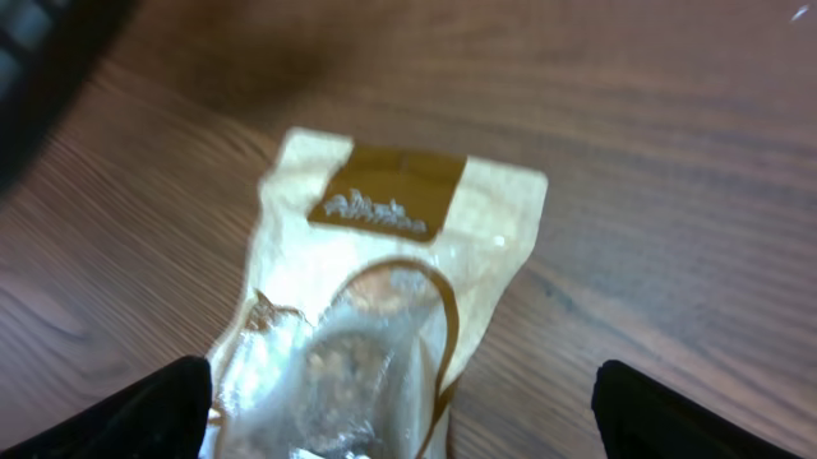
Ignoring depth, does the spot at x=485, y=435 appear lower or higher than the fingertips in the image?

lower

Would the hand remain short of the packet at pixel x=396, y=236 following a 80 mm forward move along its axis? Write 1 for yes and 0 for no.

1

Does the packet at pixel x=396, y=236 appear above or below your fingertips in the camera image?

above

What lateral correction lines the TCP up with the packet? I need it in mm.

left 5

